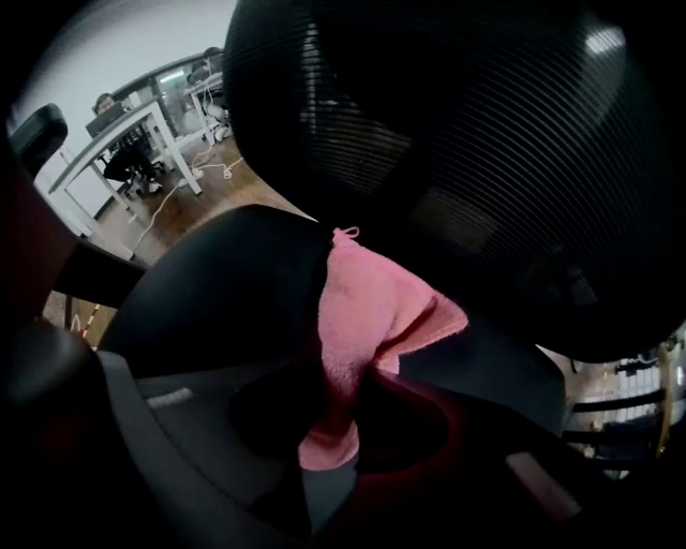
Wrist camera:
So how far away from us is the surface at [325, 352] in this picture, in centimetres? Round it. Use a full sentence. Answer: The camera sees the surface at [325, 352] at a depth of 9 centimeters.
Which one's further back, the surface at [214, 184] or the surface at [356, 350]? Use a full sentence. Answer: Of the surface at [214, 184] and the surface at [356, 350], the one farther from the camera is the surface at [214, 184].
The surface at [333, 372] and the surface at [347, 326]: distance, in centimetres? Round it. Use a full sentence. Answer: The surface at [333, 372] and the surface at [347, 326] sit about 3 centimeters from each other.
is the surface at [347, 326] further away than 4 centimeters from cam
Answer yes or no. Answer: Yes
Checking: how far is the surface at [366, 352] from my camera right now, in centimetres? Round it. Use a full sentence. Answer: The distance between the lens and the surface at [366, 352] is 10 centimeters.
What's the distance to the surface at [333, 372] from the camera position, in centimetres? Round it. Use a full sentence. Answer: The picture puts the surface at [333, 372] at a depth of 9 centimeters.
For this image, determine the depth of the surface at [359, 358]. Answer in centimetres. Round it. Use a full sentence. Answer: The estimated depth of the surface at [359, 358] from the camera is 9 centimeters.
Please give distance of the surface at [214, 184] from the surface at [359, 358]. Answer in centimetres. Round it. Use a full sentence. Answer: From the surface at [214, 184] to the surface at [359, 358] it is 146 centimeters.
